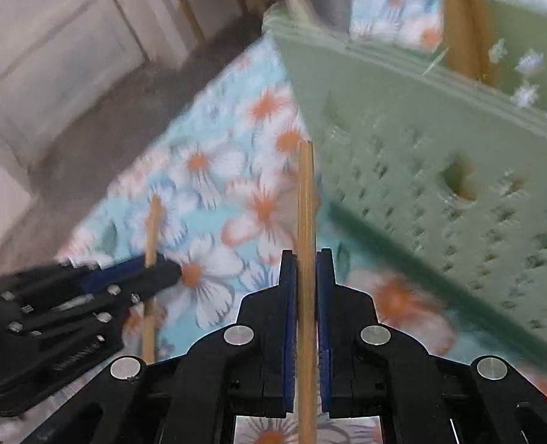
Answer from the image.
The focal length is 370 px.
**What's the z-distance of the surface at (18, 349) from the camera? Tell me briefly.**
Somewhere near 13.0 cm.

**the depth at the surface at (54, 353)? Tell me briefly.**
About 13.6 cm.

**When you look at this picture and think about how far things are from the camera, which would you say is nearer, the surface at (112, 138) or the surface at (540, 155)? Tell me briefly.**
The surface at (540, 155) is closest.

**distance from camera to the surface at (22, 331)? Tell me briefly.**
Depth: 14.4 cm.

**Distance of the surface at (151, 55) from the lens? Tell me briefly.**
The camera is 156.8 cm from the surface at (151, 55).

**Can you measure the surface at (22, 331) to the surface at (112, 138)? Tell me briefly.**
~132.4 cm

